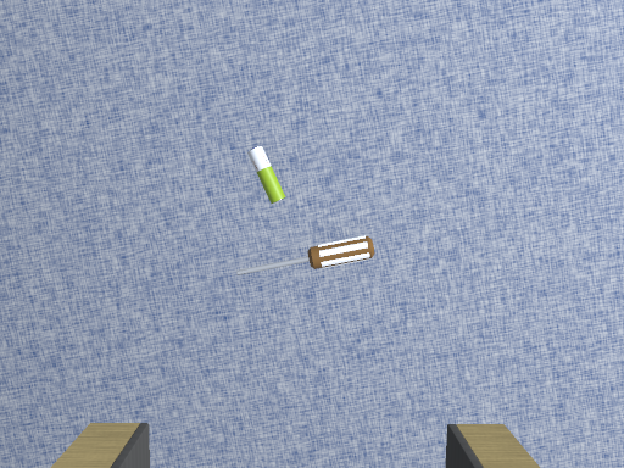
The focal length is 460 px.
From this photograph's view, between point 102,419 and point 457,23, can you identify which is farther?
point 102,419

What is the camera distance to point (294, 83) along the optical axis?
0.41 meters

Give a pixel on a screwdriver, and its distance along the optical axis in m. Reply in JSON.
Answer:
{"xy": [327, 255], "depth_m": 0.400}

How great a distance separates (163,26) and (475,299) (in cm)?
37.3

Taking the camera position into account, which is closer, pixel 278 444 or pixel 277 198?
pixel 277 198

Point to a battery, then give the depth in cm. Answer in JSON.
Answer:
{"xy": [266, 174], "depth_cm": 40.2}

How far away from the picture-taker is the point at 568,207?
1.370ft

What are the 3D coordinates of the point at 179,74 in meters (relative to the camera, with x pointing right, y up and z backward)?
(-0.117, 0.141, -0.409)

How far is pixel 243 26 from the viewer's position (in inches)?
15.97

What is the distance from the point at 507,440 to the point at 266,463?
380 mm

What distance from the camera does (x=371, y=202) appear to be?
418mm

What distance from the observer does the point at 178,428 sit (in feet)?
1.43

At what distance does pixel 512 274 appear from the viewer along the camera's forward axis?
42.2 centimetres

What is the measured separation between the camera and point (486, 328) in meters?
0.43

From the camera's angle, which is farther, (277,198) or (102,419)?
(102,419)

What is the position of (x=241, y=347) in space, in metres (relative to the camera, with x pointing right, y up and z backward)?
(-0.065, -0.106, -0.428)

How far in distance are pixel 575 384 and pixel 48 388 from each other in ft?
1.62

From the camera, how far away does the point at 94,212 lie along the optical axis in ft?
1.37

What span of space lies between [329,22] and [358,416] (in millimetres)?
360
